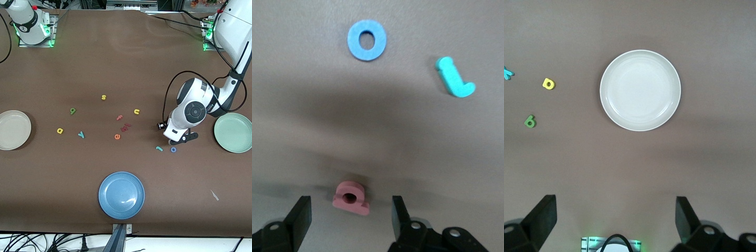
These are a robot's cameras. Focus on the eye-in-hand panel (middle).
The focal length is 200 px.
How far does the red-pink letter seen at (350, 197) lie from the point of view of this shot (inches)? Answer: 6.9 inches
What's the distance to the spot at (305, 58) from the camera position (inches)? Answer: 5.4 inches
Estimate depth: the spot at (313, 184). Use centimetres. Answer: 16.7 centimetres
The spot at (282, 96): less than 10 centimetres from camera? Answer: No
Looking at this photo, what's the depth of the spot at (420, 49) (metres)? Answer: 0.141 metres
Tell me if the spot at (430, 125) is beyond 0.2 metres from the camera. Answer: No
